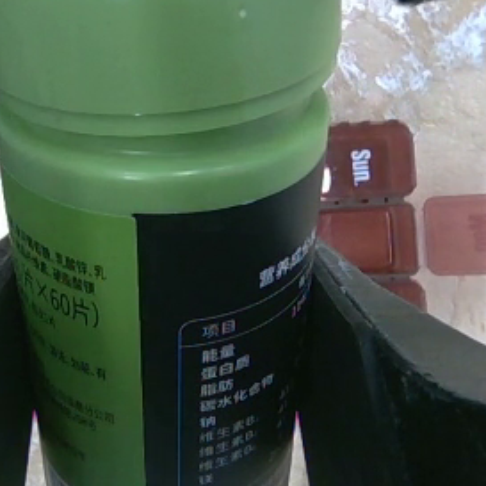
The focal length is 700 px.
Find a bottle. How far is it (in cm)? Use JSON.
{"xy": [162, 32], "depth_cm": 7.5}
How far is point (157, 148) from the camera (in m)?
0.083
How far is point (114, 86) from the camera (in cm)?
7.8
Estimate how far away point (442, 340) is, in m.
0.088
